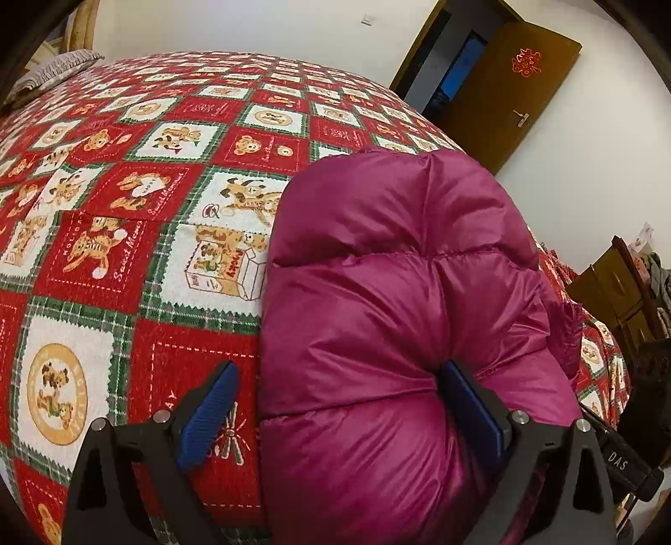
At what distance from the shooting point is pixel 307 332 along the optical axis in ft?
0.32

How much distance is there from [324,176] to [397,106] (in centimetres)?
69.3

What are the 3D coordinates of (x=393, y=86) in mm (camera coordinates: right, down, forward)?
(470, -1718, 1665)

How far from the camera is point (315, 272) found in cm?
11.1

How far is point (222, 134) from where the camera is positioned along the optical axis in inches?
9.32

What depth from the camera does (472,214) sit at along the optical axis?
11.3 centimetres

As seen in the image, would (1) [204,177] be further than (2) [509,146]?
No

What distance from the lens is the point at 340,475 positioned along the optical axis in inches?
2.84

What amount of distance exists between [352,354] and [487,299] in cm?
6.7

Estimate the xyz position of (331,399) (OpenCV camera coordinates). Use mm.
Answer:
(-2, 39, 86)

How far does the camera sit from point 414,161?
12.1 centimetres

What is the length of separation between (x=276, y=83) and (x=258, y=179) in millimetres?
402

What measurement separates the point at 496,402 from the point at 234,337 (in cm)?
12.7

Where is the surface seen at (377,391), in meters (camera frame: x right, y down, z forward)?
(0.014, 0.037, 0.089)

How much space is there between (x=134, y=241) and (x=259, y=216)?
9.6cm

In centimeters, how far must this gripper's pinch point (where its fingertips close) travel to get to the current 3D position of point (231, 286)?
7.4

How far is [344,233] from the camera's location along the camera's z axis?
4.38 inches

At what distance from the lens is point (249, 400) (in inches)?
4.52

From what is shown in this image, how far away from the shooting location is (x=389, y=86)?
1.65 m

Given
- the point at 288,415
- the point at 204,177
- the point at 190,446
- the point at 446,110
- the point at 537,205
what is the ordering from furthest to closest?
the point at 446,110
the point at 537,205
the point at 204,177
the point at 288,415
the point at 190,446

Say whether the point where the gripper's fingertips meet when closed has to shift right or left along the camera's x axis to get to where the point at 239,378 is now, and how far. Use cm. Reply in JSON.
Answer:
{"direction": "left", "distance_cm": 4.8}

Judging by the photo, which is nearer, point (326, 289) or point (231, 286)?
point (326, 289)

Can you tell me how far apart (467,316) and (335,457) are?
0.261ft

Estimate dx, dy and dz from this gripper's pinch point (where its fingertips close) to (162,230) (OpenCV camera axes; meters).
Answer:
(-0.120, -0.075, 0.014)

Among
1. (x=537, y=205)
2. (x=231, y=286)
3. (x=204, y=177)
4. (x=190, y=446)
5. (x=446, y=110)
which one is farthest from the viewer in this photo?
(x=446, y=110)

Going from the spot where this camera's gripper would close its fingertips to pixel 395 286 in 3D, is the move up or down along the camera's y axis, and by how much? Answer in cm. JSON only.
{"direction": "up", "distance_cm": 3.6}

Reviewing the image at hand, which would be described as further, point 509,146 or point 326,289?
point 509,146
